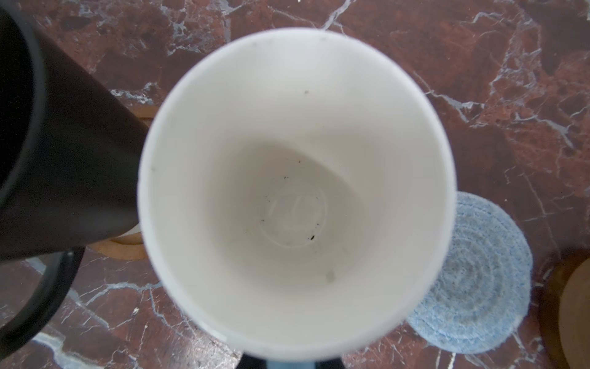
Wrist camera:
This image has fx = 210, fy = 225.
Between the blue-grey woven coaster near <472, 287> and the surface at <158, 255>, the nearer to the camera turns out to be the surface at <158, 255>.
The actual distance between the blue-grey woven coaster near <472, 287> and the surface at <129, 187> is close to 227 millimeters.
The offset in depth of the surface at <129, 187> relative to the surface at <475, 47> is -88 millimeters.
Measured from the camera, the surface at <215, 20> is 189 millimeters away.
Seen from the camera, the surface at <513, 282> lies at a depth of 152 millimeters.
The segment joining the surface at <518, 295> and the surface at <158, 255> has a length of 230 millimeters.
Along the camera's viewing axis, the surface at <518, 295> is 151 millimeters out.
